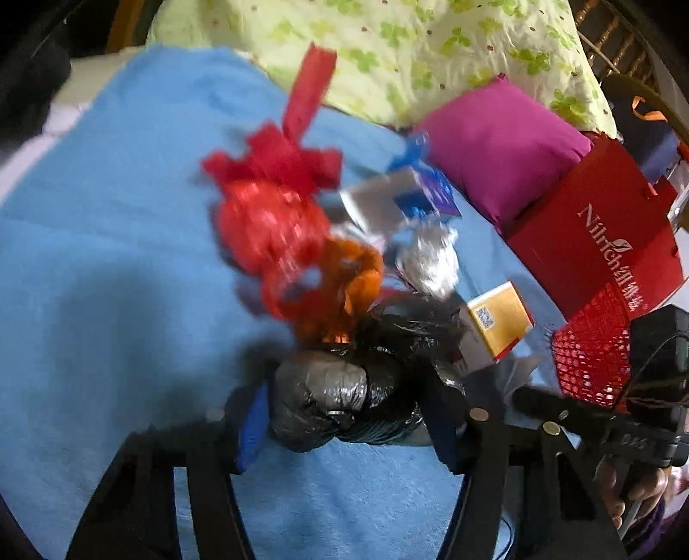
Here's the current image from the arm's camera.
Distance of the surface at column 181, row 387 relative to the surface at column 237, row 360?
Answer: About 1.3 in.
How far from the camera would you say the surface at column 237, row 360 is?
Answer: About 5.0 in.
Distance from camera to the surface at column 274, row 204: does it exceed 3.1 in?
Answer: Yep.
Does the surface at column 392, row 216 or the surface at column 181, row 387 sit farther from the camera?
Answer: The surface at column 392, row 216.
